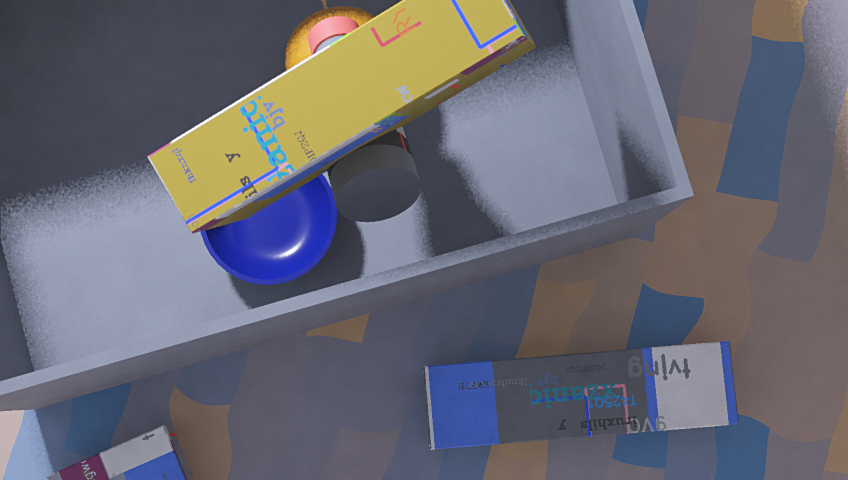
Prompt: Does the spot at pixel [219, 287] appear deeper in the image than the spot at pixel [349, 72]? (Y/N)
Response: Y

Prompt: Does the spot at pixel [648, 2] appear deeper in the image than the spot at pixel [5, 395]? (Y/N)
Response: Y

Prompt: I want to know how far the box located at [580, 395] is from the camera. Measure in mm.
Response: 759

